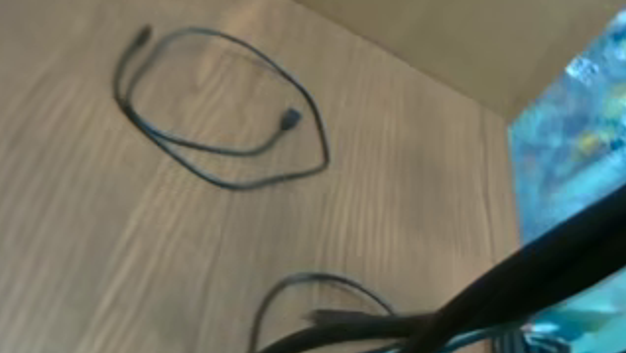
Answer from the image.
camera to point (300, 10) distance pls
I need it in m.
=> 0.873 m
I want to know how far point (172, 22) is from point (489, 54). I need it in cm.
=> 43.5 cm
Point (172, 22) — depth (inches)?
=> 28.7 in
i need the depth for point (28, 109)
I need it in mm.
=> 560 mm
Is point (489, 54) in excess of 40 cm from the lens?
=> yes
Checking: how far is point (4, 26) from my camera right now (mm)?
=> 609 mm
